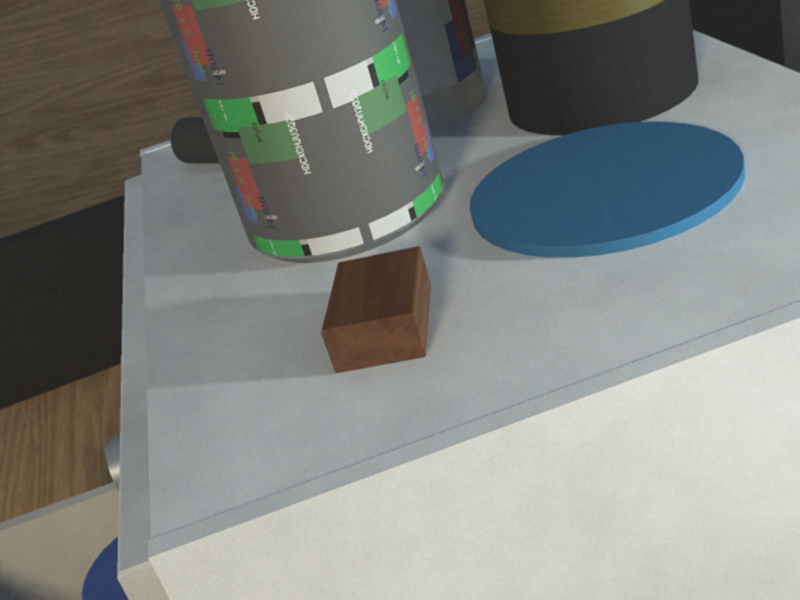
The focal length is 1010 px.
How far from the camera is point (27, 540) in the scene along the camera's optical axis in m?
0.569

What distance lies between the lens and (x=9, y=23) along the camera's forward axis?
266.8 cm

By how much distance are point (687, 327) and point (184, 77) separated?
8.606 ft

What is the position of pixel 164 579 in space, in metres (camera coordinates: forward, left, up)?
(0.238, 0.055, -0.065)

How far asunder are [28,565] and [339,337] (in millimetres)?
384

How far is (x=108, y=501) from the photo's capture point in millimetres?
570

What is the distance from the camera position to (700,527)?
0.271 meters

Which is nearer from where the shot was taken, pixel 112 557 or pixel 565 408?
pixel 565 408

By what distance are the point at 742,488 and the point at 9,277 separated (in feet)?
2.447

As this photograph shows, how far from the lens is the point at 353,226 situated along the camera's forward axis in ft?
1.097

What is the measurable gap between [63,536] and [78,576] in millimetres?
30

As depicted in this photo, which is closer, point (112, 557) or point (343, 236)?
point (343, 236)

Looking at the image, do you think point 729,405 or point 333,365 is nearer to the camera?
point 729,405

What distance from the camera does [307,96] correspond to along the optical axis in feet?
1.024

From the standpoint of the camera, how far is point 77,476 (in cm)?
79.7

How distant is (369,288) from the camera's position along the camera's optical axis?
0.289m

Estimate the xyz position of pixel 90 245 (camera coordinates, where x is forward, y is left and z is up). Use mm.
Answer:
(885, 270, 48)

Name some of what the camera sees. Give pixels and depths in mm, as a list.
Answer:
- block [378, 310]: 277 mm
